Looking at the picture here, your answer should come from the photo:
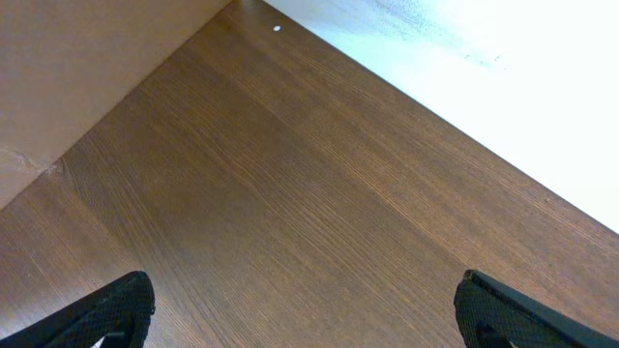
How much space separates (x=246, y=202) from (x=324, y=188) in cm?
11.0

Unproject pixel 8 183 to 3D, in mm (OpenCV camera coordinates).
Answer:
(-432, 12, 444)

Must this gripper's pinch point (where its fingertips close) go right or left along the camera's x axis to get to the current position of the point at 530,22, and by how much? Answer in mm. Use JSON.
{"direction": "right", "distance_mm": 186}

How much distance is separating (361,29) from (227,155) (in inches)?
10.06

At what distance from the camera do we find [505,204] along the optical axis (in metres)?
0.41

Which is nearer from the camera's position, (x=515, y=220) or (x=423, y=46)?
(x=423, y=46)

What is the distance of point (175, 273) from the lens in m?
0.41

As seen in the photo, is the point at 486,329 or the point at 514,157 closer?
the point at 486,329

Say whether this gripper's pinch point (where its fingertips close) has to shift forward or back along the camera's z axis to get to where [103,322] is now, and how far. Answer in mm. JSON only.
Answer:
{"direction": "back", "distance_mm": 23}

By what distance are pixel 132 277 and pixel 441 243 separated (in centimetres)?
38.3

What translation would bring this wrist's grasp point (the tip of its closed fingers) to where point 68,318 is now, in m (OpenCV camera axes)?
(-0.050, -0.004, -0.031)

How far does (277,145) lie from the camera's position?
457mm

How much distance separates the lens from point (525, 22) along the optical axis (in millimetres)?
264

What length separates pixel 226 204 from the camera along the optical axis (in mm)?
435

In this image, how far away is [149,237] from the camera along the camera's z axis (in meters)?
0.43

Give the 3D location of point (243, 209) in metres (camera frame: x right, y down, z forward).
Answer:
(-0.093, 0.047, 0.431)

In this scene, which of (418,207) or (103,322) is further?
(418,207)

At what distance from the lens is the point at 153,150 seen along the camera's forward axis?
47.0cm

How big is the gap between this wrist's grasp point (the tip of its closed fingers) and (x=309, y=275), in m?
0.32

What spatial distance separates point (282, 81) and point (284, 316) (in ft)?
1.10

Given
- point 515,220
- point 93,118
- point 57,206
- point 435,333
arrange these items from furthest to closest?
point 93,118, point 57,206, point 515,220, point 435,333

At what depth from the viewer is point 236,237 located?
1.378ft

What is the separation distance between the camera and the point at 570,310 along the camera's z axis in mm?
364

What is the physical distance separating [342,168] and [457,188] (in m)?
0.16

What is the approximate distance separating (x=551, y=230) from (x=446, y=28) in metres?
0.28

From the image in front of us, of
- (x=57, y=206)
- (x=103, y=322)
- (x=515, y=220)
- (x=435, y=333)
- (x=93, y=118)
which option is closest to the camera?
(x=103, y=322)

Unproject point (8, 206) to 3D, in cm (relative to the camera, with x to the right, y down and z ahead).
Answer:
(-44.8, 4.7, 46.0)
